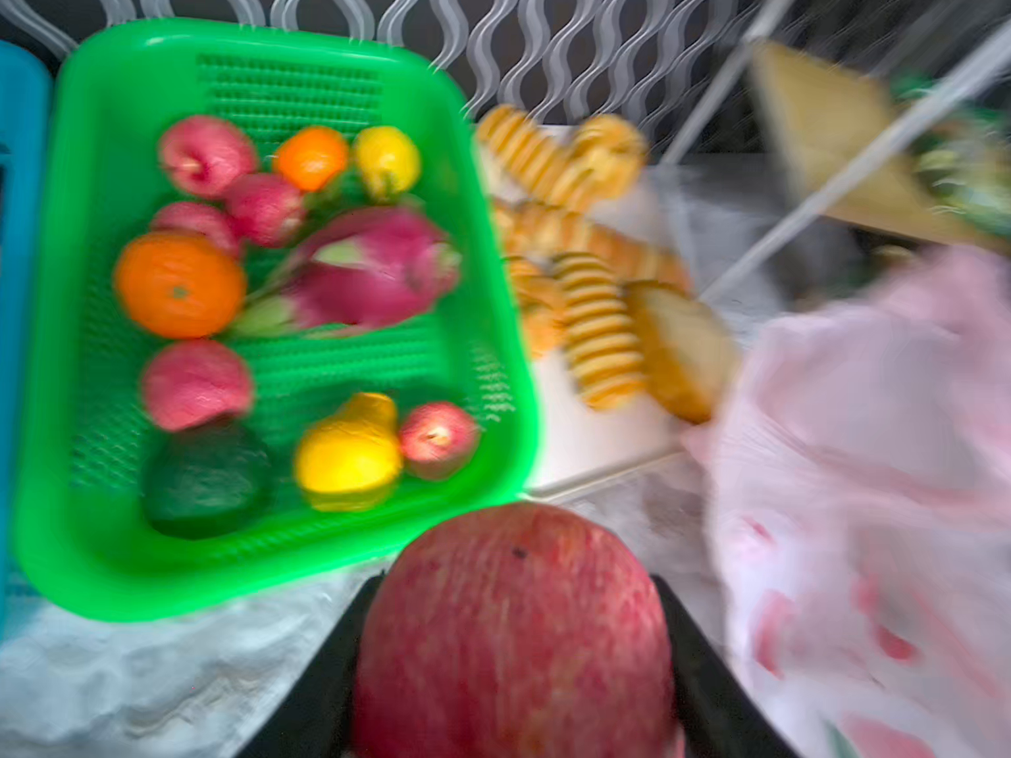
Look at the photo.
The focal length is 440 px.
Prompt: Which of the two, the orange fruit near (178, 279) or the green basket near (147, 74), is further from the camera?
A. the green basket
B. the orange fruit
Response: A.

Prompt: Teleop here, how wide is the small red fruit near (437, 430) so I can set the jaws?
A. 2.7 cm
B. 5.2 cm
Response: B.

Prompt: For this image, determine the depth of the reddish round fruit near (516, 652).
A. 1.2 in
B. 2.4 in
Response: B.

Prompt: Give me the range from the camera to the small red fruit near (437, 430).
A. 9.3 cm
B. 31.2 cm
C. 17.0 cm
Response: B.

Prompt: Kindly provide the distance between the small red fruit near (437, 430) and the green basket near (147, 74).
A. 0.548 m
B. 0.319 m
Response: B.

